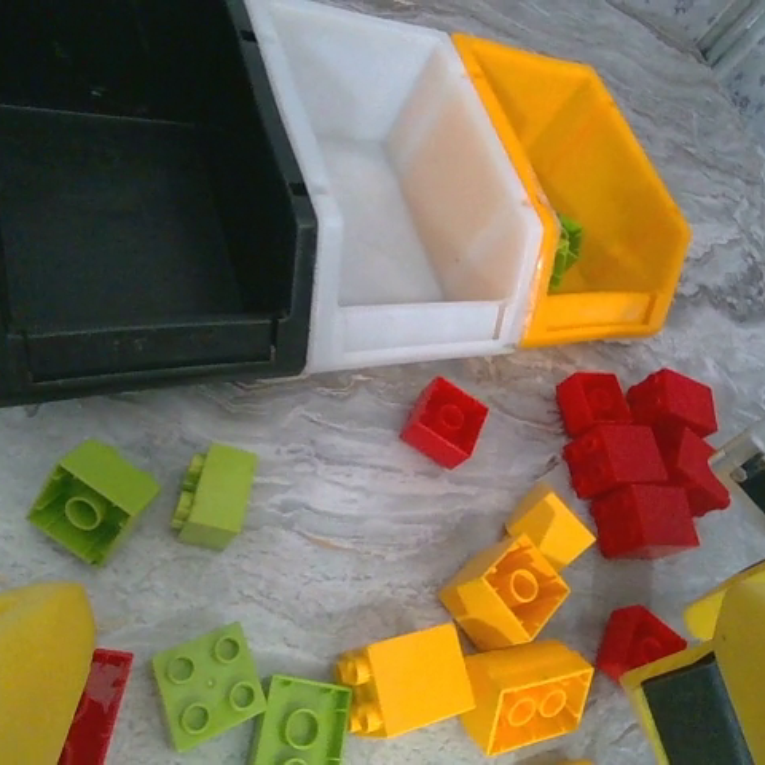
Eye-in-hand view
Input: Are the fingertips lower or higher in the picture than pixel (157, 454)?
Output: Lower.
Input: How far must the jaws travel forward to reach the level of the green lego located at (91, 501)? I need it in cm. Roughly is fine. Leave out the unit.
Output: 10
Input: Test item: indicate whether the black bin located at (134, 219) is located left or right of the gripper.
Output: left
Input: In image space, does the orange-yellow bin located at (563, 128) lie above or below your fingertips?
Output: Above.
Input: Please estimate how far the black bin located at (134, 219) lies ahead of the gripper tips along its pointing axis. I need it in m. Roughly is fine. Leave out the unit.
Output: 0.24
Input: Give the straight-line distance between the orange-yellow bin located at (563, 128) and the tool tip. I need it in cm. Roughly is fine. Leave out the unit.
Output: 42
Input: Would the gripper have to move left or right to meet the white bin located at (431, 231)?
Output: right
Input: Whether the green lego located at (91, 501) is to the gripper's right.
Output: Nope.
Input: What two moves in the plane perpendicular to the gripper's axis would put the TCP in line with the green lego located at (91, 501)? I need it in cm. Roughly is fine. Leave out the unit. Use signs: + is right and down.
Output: (-11, 6)
